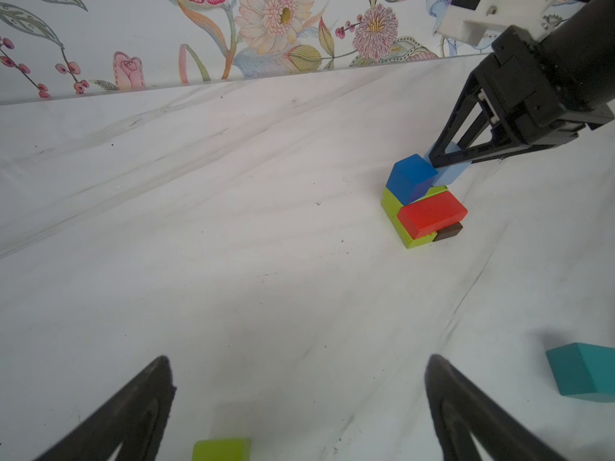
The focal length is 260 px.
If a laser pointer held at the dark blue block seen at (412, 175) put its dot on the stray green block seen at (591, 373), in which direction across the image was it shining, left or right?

right

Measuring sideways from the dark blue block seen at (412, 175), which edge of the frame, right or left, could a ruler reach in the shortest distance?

right

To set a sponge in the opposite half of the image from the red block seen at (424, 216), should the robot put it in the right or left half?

left

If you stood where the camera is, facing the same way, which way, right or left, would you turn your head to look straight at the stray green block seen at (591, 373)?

right

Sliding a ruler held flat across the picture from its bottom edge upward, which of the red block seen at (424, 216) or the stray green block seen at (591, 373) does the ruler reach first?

the stray green block

